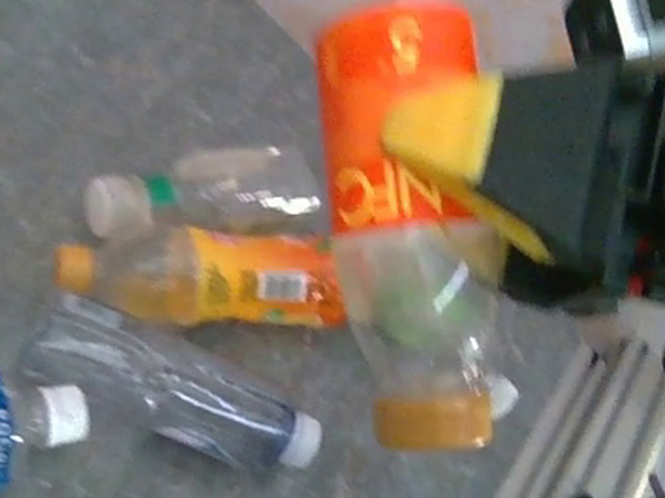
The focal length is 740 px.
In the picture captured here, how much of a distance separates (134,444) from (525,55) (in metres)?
0.481

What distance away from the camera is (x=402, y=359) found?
0.248 metres

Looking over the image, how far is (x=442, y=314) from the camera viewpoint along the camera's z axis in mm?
246

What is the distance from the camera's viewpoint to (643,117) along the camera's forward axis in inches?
9.30

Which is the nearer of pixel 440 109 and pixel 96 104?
pixel 440 109

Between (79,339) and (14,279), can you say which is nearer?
(79,339)

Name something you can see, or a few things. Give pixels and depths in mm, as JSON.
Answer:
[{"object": "orange label", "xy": [359, 113], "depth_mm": 249}, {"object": "white cap", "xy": [301, 442], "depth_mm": 438}, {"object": "yellow-orange label", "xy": [207, 279], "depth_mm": 447}]

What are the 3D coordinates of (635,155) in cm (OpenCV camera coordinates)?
(9.2, -2.8, 23.4)

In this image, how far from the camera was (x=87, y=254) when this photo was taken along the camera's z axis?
0.424 metres

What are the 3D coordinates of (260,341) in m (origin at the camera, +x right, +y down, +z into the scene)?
(-0.051, 0.064, 0.513)

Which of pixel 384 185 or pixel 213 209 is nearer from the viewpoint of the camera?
pixel 384 185

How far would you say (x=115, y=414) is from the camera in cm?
42.9

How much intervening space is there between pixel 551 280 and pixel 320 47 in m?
0.120

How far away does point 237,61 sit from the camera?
66.7 centimetres

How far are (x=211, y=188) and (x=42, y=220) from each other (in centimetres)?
11.4

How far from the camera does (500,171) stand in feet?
0.736

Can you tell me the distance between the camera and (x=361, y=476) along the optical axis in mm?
496

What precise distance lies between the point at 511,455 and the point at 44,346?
367 mm
